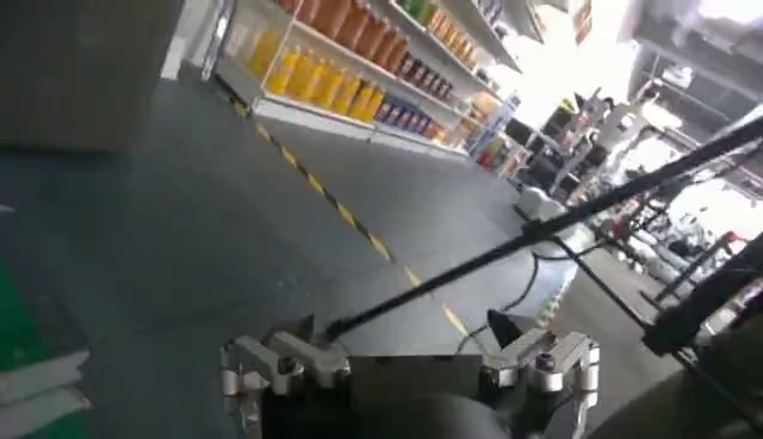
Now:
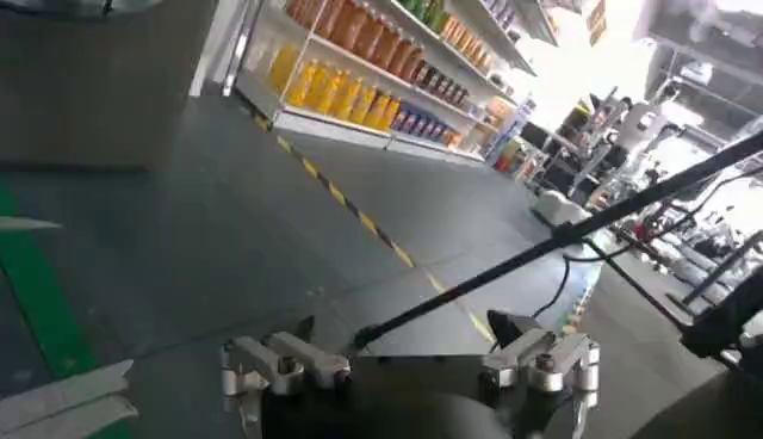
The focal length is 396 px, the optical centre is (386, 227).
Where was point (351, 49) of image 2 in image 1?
[334, 37]
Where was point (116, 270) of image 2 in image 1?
[76, 256]
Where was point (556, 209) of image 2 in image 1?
[537, 206]
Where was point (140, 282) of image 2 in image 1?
[101, 269]
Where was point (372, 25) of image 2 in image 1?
[357, 14]
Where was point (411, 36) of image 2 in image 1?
[397, 27]
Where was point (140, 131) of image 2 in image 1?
[107, 113]
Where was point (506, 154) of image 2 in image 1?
[490, 150]
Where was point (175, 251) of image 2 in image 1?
[142, 238]
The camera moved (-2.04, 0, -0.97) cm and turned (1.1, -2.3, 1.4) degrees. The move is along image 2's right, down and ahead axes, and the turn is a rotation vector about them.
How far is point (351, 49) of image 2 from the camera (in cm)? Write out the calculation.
In image 1: (334, 37)
Lens distortion: small
Without the rotation = (334, 37) rotated by (-1.1, 2.3, -1.4) degrees = (346, 48)
Disparity in x = 346 - 351 = -5 px, too small to triangulate
Estimated depth ≈ 183.9 cm
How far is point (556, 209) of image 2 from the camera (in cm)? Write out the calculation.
In image 1: (537, 206)
Lens distortion: small
Without the rotation = (537, 206) rotated by (-1.1, 2.3, -1.4) degrees = (555, 209)
Disparity in x = 555 - 556 = -1 px, too small to triangulate
Estimated depth ≈ 342.0 cm
